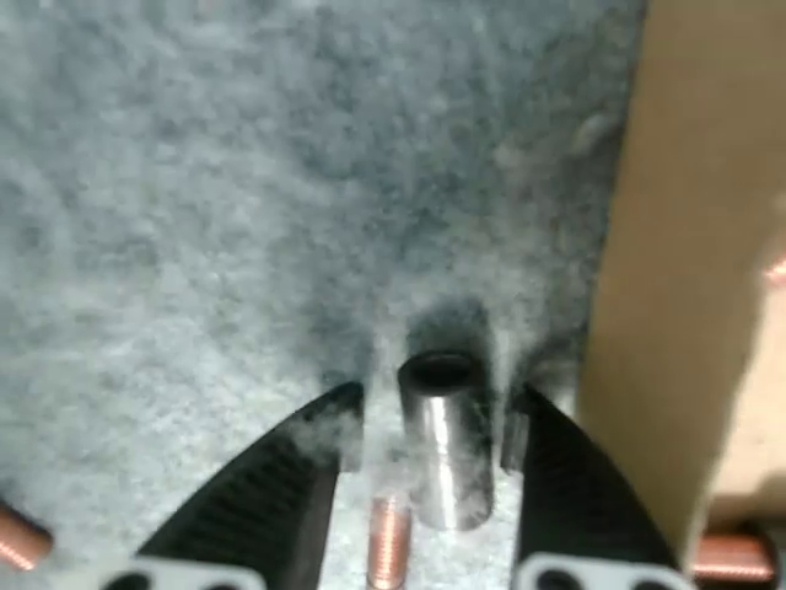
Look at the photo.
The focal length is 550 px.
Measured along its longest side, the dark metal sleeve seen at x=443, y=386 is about 36 millimeters.
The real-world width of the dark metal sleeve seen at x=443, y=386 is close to 16 millimeters.
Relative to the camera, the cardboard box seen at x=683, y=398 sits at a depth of 77 millimeters.
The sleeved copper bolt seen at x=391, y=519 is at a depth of 122 millimeters.
